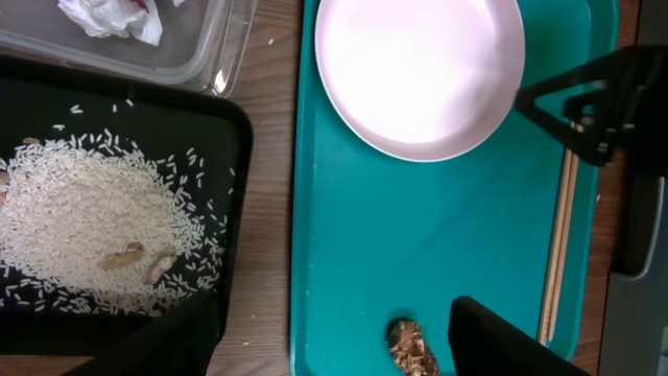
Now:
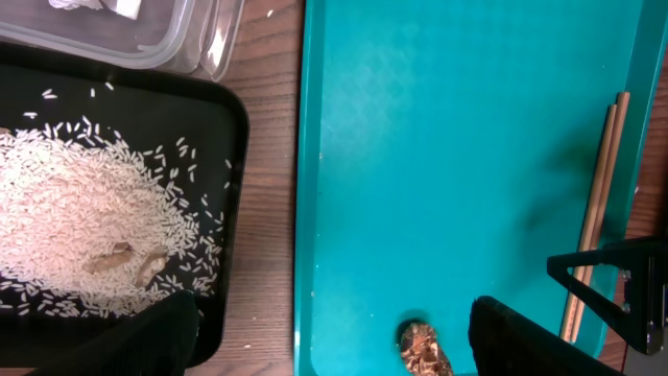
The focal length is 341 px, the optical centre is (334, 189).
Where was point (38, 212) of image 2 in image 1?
[60, 214]
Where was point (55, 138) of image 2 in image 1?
[79, 147]
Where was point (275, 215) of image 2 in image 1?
[273, 219]
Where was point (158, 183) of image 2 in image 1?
[168, 188]
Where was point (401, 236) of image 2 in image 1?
[388, 239]
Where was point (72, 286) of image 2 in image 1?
[86, 284]
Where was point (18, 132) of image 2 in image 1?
[47, 142]
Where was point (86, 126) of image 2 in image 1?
[107, 138]
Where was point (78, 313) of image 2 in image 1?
[90, 310]
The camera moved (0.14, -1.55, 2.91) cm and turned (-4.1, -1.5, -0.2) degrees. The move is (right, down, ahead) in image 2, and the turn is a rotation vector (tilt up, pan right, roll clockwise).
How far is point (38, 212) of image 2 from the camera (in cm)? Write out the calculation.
Same point in image 1: (60, 214)
Lens distortion: small
With the camera's turn undone = (60, 214) rotated by (4.1, 1.5, 0.2) degrees = (75, 188)
Parallax in x = 75 - 38 = 37 px
Pixels from centre = 75 - 334 = -259 px
Depth = (focal length * move right - pixels from centre * move ahead) / parallax = (341 * 0.14 - (-259) * 2.91) / 37 = (47.74 - (-753.69)) / 37 = 801.43 / 37 = 21.7 cm
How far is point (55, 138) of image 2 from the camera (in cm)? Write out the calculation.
Same point in image 1: (79, 147)
Lens distortion: small
With the camera's turn undone = (79, 147) rotated by (4.1, 1.5, 0.2) degrees = (90, 122)
Parallax in x = 90 - 55 = 35 px
Pixels from centre = 90 - 334 = -244 px
Depth = (focal length * move right - pixels from centre * move ahead) / parallax = (341 * 0.14 - (-244) * 2.91) / 35 = (47.74 - (-710.04)) / 35 = 757.78 / 35 = 21.7 cm
